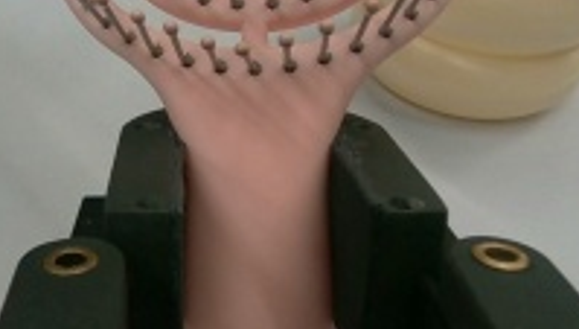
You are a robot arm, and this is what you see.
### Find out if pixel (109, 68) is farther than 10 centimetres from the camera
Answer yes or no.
yes

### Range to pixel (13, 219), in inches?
8.4 inches

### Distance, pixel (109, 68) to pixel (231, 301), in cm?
21.7 centimetres

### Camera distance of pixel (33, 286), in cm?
6.6 centimetres

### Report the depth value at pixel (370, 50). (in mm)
95 millimetres

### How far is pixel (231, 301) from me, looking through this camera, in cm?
8.9 centimetres

